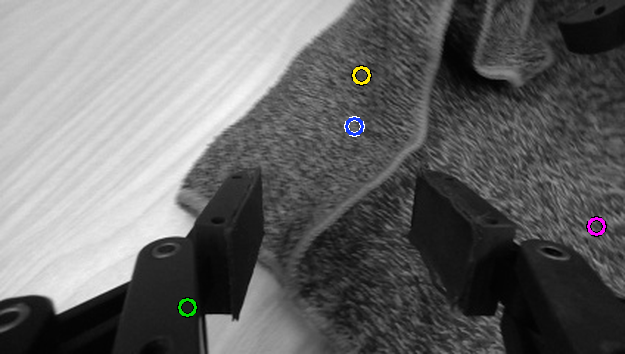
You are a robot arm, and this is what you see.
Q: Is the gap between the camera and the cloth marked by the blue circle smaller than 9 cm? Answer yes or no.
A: no
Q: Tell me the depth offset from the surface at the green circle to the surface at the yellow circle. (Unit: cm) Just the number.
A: 10.4
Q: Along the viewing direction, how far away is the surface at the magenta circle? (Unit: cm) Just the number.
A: 13.7
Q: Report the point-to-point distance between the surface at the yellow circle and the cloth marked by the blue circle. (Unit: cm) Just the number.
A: 2.6
